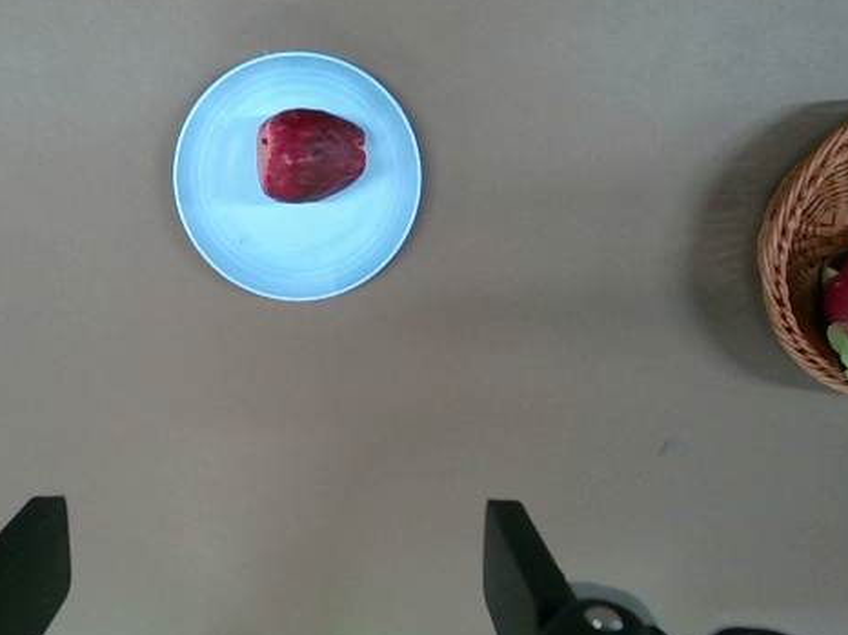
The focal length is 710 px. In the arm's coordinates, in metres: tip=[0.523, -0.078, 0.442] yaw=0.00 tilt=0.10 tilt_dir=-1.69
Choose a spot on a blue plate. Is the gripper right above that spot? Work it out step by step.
Blue plate: pixel (317, 250)
Going straight down, the gripper lands at: (314, 252)
Offset right in the image ≈ 0.003 m
Offset up in the image ≈ 0.002 m
Image right, in the arm's axes = (cos(yaw), sin(yaw)) = (cos(0.00), sin(0.00)) = (1.000, 0.000)
Image up, in the arm's axes = (-sin(yaw), cos(yaw)) = (0.000, 1.000)
Move = offset right × image right + offset up × image up = 0.003 × (1.000, 0.000) + 0.002 × (0.000, 1.000) = (0.003, 0.002) m
Target = tip + move = (0.523, -0.078) + (0.003, 0.002) = (0.526, -0.076) m
Distance to move = √(0.003² + 0.002²) = 0.004 m
Lined up (within 0.02 m)? 0.004 < 0.02, so yes
